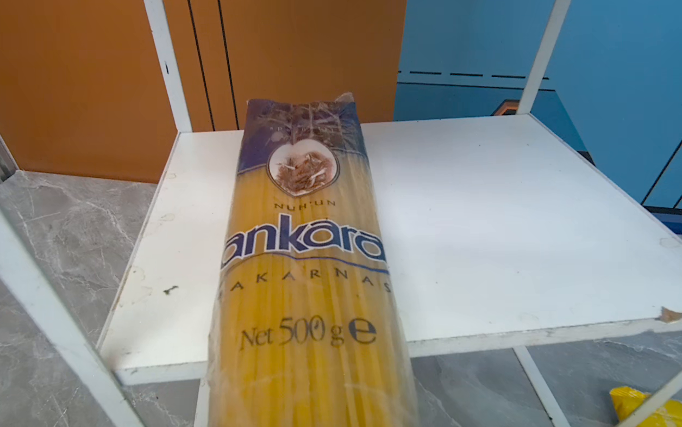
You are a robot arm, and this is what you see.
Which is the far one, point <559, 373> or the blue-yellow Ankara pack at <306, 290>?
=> Probably point <559, 373>.
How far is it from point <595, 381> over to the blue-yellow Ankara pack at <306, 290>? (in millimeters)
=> About 320 millimeters apart.
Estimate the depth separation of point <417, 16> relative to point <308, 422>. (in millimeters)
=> Looks like 314 millimeters.
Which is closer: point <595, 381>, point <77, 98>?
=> The nearer one is point <595, 381>.
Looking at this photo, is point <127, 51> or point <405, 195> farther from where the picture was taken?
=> Point <127, 51> is deeper.
